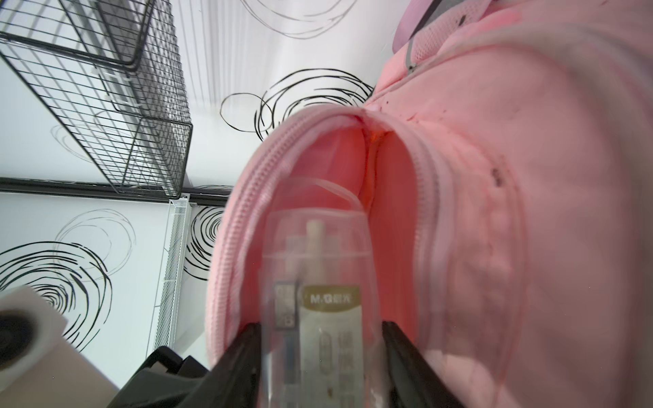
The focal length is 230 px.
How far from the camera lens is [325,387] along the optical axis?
7.0 centimetres

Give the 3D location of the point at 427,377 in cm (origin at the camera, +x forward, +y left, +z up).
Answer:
(6.3, -3.0, -4.5)

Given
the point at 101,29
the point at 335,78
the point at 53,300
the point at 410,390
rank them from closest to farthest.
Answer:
the point at 410,390, the point at 101,29, the point at 335,78, the point at 53,300

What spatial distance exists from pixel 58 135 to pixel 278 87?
52.8cm

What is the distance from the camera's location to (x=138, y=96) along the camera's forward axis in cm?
39.0

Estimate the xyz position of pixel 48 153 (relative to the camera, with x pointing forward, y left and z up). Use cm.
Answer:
(57.6, 68.6, 11.6)

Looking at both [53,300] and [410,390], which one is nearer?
[410,390]

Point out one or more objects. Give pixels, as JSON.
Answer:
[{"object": "clear case", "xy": [318, 269]}]

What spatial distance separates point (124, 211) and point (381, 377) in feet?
3.056

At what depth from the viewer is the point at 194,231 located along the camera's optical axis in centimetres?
79.0

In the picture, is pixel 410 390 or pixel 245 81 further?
pixel 245 81

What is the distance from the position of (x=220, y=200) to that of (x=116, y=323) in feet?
1.431

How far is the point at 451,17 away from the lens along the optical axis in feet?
0.592

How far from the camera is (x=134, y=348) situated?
64.2 cm

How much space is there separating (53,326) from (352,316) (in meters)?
0.147

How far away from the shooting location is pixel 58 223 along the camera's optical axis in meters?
0.675

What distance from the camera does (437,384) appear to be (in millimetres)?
61

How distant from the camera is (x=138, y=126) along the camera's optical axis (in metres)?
0.427
